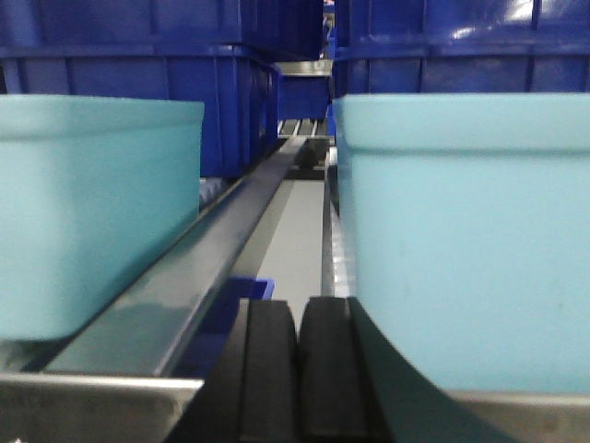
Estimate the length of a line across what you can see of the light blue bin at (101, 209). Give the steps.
Actual size ≈ 11.2 cm
Opposite edges: (101, 98), (101, 307)
Size in the image = 307 - 98 = 209 px
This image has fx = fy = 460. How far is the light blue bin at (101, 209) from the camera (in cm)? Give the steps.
Distance = focal length · actual size / size in the image = 460 · 11.2 / 209 = 24.7 cm
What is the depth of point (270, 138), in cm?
84.8
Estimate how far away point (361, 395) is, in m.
0.081
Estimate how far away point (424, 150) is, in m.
0.186
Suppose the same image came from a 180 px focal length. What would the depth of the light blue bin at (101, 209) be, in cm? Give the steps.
Distance = focal length · actual size / size in the image = 180 · 11.2 / 209 = 9.6 cm
